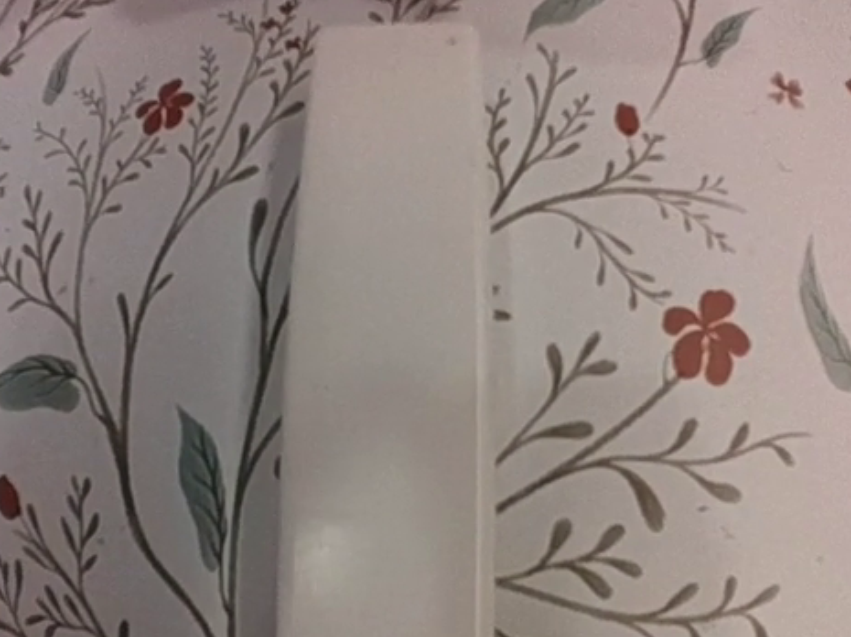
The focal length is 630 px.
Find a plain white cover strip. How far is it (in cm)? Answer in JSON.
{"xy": [385, 572], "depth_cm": 7.5}
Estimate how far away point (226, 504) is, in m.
0.10
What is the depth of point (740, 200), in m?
0.11
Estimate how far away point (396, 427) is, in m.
0.08
